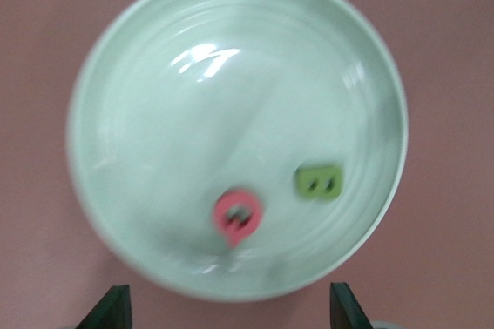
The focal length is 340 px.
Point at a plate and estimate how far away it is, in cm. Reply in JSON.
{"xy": [146, 113], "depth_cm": 20.6}
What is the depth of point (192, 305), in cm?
24.8
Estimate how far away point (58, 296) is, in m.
0.234
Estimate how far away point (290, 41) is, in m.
0.204
